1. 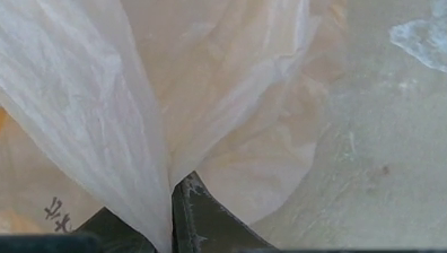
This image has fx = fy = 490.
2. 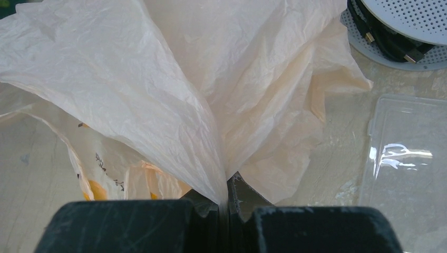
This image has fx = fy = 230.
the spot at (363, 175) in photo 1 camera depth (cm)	24
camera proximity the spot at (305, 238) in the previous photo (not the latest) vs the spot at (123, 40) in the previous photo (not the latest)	spot at (123, 40) in the previous photo (not the latest)
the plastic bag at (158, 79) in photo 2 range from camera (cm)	11
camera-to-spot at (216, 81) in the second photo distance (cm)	12
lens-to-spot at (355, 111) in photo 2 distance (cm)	28
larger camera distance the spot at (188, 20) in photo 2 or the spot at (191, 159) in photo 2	spot at (188, 20) in photo 2
